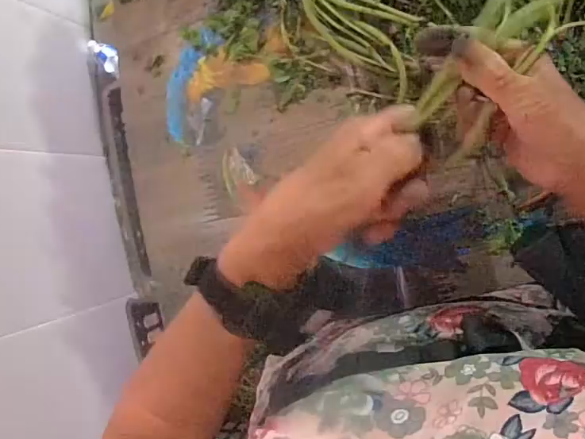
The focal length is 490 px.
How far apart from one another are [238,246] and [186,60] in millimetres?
230

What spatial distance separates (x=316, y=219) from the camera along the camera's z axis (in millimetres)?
265

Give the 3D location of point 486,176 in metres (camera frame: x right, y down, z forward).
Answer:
(0.151, -0.031, 0.359)

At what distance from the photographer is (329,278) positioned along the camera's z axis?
40.8 centimetres

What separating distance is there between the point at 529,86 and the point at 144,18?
0.369m

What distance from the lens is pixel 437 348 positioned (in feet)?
1.009

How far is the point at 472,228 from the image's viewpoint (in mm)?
367

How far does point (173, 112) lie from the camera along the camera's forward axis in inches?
17.25

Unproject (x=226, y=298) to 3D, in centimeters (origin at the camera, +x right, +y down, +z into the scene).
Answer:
(-3.9, 4.7, 28.6)

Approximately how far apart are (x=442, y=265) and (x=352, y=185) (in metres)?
0.158

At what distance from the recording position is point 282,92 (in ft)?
1.320

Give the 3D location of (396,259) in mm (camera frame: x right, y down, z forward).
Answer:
(83, 33, 388)

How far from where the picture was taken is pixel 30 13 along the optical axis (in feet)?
3.430

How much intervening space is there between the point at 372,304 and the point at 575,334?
0.166 meters

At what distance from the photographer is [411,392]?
0.266 m

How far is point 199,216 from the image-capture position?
17.22 inches
